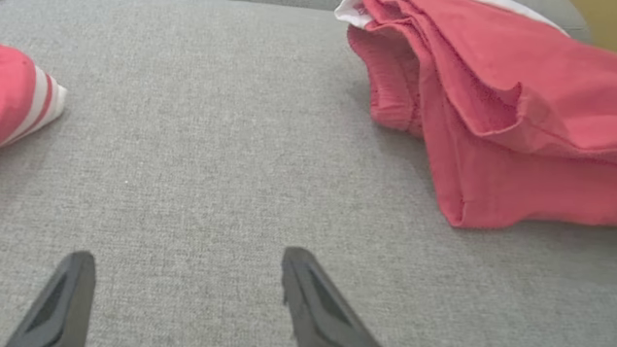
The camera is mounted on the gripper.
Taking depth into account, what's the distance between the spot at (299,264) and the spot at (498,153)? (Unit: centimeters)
13.8 centimeters
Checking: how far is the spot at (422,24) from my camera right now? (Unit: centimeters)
23.1 centimeters
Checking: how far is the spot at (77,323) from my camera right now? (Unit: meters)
0.077 meters
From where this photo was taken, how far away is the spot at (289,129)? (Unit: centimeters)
24.7 centimeters
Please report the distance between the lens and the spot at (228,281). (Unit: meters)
0.169 meters
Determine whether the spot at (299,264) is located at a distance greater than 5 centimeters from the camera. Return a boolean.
True
